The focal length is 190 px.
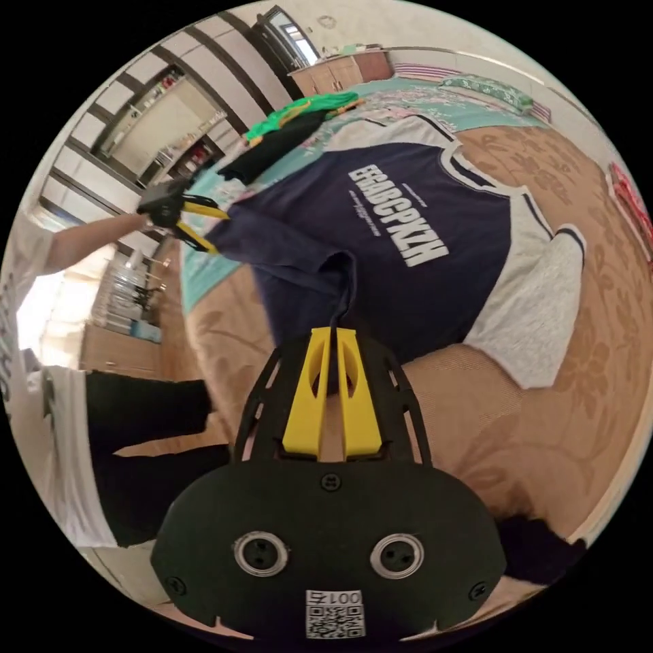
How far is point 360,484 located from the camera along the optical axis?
4.4 centimetres

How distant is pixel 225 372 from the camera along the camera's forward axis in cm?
28.4

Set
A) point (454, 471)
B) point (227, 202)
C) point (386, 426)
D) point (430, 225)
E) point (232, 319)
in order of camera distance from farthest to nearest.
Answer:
point (227, 202)
point (232, 319)
point (430, 225)
point (454, 471)
point (386, 426)

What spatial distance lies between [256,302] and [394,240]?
0.232 m

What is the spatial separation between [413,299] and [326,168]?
0.377 meters

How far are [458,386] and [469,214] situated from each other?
0.253m

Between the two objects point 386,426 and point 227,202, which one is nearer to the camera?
point 386,426

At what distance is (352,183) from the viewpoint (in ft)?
0.994

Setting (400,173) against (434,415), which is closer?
(434,415)

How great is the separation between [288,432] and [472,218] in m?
0.346

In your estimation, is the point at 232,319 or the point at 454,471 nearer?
the point at 454,471

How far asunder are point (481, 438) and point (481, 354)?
95 millimetres

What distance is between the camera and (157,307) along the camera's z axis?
191.9 centimetres

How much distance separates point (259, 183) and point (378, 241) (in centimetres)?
42.9

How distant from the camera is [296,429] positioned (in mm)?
65

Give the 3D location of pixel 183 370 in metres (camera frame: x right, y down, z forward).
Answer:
(-1.299, 0.320, 1.420)

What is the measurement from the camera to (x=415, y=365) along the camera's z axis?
20.2cm

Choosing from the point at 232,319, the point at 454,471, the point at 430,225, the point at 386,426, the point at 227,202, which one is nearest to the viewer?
the point at 386,426

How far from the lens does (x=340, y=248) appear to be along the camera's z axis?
272mm

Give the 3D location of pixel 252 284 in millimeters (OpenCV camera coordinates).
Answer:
(-134, -87, 312)

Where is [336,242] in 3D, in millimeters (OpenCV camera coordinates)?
(12, -142, 278)

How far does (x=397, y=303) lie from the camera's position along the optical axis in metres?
0.224

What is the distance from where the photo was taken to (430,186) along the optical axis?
0.246 m
